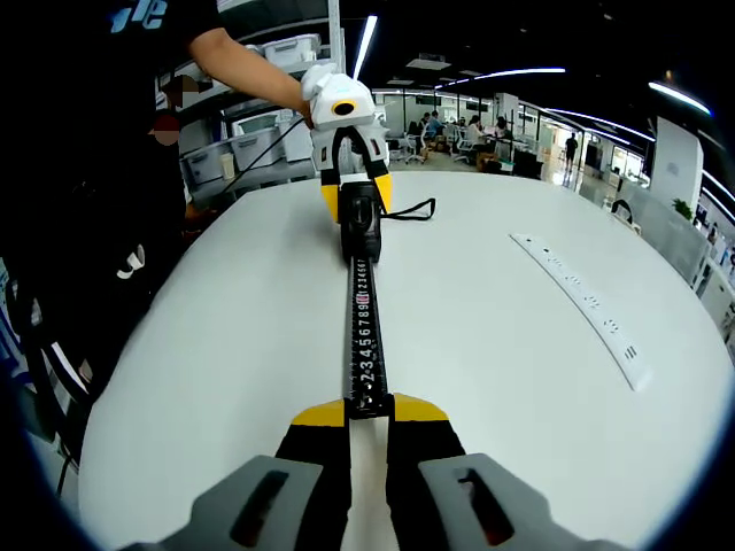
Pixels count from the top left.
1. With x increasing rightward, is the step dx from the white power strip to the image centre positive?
No.
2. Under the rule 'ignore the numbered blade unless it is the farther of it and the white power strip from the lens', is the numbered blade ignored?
Yes.
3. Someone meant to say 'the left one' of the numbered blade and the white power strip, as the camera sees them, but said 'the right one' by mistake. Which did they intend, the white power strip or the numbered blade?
The numbered blade.
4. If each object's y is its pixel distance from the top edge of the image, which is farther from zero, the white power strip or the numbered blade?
The numbered blade.
